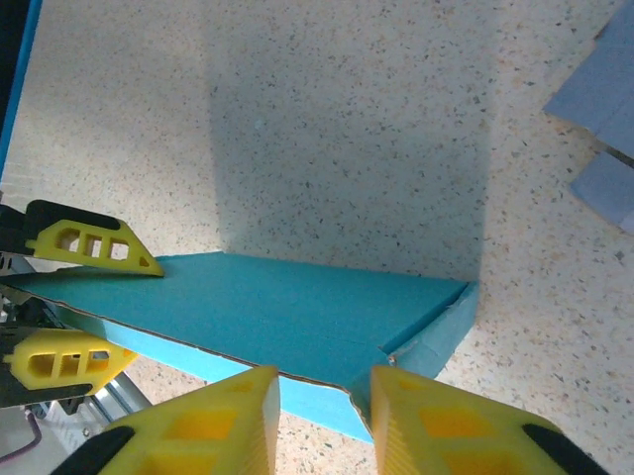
Is the blue paper box at (258, 307) less than 9 centimeters out from the lens? no
For this image, determine the depth of the grey-blue sheets at (606, 124). around 18.0 centimeters
How far is the spot at (209, 44) from me, looking through this camera? around 34.8 centimeters
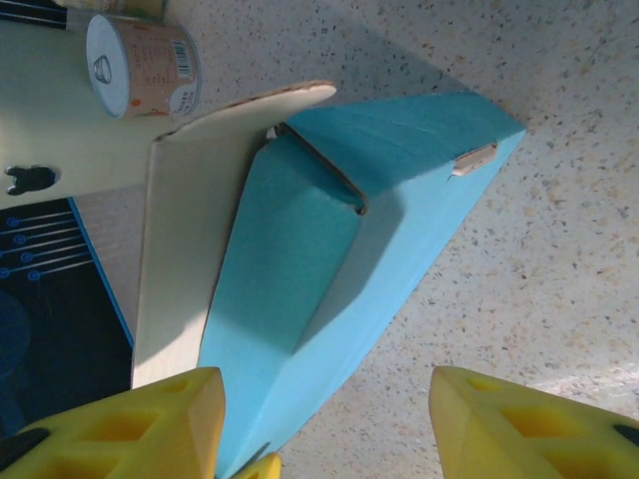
Is the box at (330, 249) less than 5 centimeters out from the lens? no
For this image, determine the depth of the spot at (120, 350). around 70.3 centimeters
How far is the spot at (288, 357) from me, looking through this camera? around 10.4 centimeters
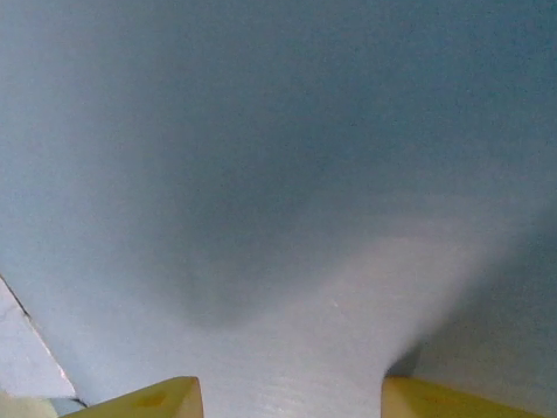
Is the spot at (447, 165) less than 10 centimeters out from the lens? yes
For this image, determine the depth of the spot at (390, 293). around 7.6 centimeters
How far is the sheet at (285, 120) from me, looking through this camera? around 6.7 centimeters
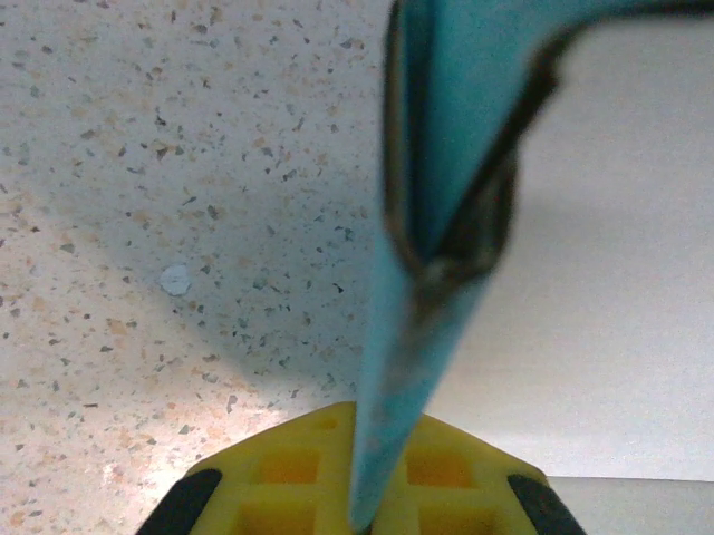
Is the pale panel at (602, 290) less than 5 centimeters out from the lens? no
For this image, determine the depth of the spot at (55, 157). around 10.2 centimeters
How far is the spot at (617, 216) from me, looking through this camera? around 12.1 centimeters
